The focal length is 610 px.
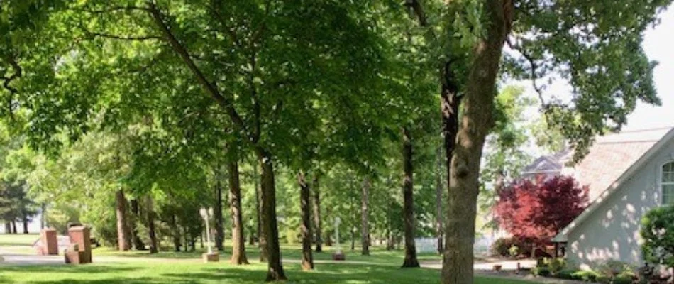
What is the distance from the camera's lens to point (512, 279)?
2177cm

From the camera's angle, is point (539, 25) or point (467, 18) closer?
point (467, 18)

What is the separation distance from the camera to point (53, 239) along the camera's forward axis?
26.9 meters

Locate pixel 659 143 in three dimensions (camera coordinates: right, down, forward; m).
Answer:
(11.68, 0.04, 22.20)

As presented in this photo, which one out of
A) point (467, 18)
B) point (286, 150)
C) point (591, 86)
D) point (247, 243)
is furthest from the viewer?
point (247, 243)

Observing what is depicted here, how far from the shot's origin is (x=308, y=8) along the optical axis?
11656 mm

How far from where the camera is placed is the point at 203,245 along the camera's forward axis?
4944cm

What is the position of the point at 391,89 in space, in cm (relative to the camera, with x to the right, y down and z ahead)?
(124, -117, 1380)

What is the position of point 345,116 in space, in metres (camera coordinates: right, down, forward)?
(0.18, -0.57, 13.55)

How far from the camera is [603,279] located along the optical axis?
2209 centimetres

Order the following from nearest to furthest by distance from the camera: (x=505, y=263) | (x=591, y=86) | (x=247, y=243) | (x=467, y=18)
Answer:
(x=467, y=18) < (x=591, y=86) < (x=505, y=263) < (x=247, y=243)

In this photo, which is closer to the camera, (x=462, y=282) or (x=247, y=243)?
(x=462, y=282)

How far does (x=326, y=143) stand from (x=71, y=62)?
6905 mm

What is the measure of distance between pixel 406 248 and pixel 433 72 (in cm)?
898

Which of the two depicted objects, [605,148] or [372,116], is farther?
[605,148]

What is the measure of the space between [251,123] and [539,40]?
7444mm

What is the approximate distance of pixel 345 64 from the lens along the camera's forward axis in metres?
12.0

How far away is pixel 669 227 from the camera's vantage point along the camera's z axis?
715 inches

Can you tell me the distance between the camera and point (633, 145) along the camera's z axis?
3250cm

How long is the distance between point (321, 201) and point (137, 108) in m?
36.6

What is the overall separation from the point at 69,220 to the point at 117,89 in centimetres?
4103

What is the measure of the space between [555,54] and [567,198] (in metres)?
14.2

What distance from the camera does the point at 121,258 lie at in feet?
80.6
